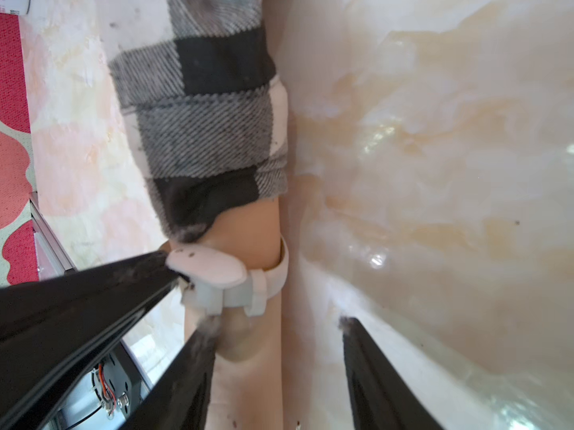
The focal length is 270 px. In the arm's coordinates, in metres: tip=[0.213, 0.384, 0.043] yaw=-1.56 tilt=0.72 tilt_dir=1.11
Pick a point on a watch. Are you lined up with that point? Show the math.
Watch: pixel (235, 287)
Going straight down, the gripper lands at: (318, 300)
Offset right in the image ≈ -0.006 m
Offset up in the image ≈ 0.023 m
Image right, in the arm's axes = (cos(yaw), sin(yaw)) = (cos(-1.56), sin(-1.56)) = (0.011, -1.000)
Image up, in the arm's axes = (-sin(yaw), cos(yaw)) = (1.000, 0.011)
Move = offset right × image right + offset up × image up = -0.006 × (0.011, -1.000) + 0.023 × (1.000, 0.011) = (0.023, 0.006) m
Target = tip + move = (0.213, 0.384) + (0.023, 0.006) = (0.236, 0.390) m
Length of the move = √(0.023² + 0.006²) = 0.024 m
Lined up (within 0.02 m)? 0.024 ≥ 0.02, so no
